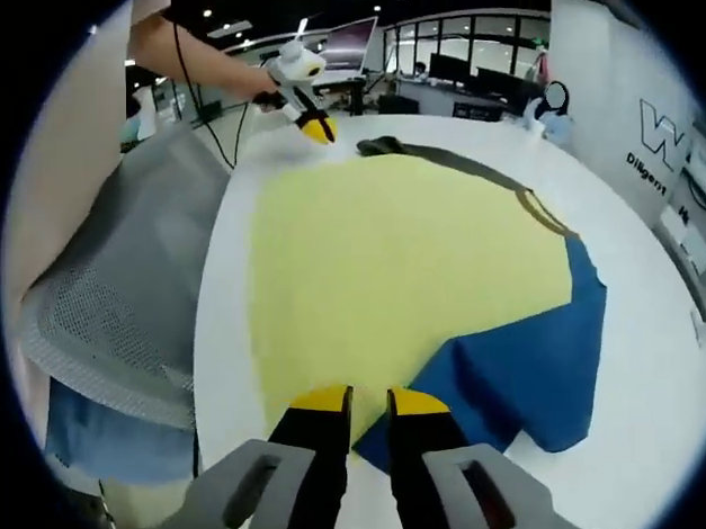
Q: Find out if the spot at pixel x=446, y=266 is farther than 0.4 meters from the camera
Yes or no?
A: No.
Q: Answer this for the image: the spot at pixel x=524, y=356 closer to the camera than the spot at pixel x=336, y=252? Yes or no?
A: Yes.
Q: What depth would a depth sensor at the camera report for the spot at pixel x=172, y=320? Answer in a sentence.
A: From where the picture was taken, the spot at pixel x=172, y=320 is about 0.180 meters away.
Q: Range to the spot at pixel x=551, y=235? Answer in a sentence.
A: The spot at pixel x=551, y=235 sits 0.242 meters from the camera.
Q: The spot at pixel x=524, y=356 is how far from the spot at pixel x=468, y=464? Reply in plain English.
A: Straight-line distance, the spot at pixel x=468, y=464 to the spot at pixel x=524, y=356: 0.126 meters.
